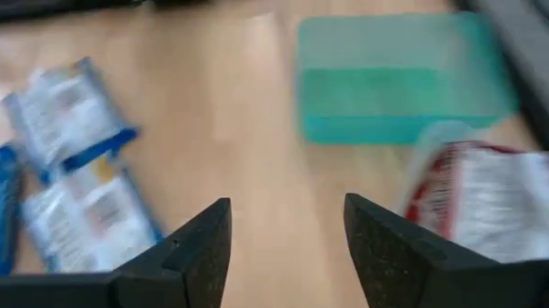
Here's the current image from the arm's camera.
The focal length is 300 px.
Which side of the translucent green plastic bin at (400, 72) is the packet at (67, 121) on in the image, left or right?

left

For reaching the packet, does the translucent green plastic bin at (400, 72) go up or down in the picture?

down

